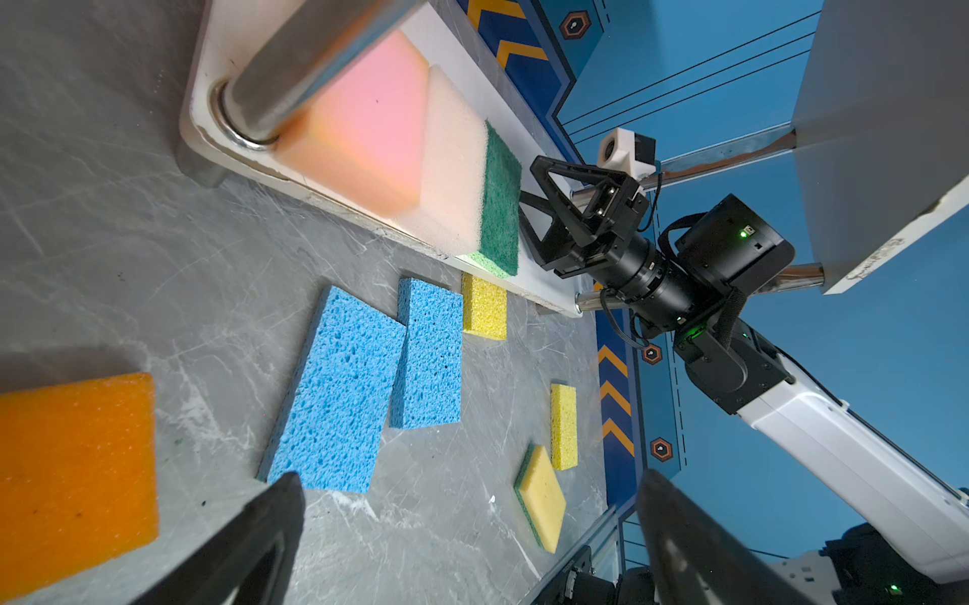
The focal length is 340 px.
**Suppose you drive the end effector forward by 3 inches. Would you still come up short of the orange sponge near 78,486? Return a boolean.**
False

**I need the distance between the fingertips and the blue sponge near 324,442. (in inches)**
6.5 inches

**how far sideways is the orange sponge near 78,486 from the tool tip
(in inches)**
6.1 inches to the left

